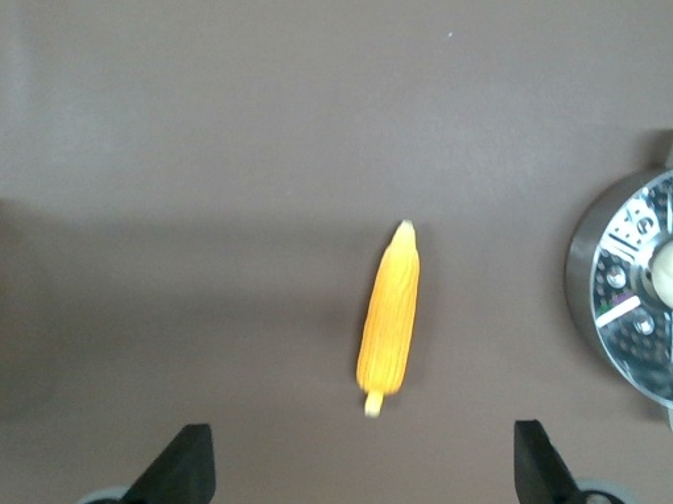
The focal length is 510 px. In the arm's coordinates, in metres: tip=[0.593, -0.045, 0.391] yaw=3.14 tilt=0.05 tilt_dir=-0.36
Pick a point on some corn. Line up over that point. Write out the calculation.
Corn: at (388, 327)
Going straight down, the gripper lands at: (399, 269)
Gap right in the image ≈ -0.011 m
Gap up in the image ≈ -0.056 m
Image right, in the arm's axes = (cos(yaw), sin(yaw)) = (cos(3.14), sin(3.14)) = (-1.000, 0.002)
Image up, in the arm's axes = (-sin(yaw), cos(yaw)) = (-0.002, -1.000)
Move = gap right × image right + gap up × image up = -0.011 × (-1.000, 0.002) + (-0.056) × (-0.002, -1.000) = (0.011, 0.056) m
Target = tip + move = (0.593, -0.045) + (0.011, 0.056) = (0.604, 0.011) m
Length of the move = √(0.011² + 0.056²) = 0.057 m
Lined up before the move (within 0.02 m)? 0.057 ≥ 0.02, so no
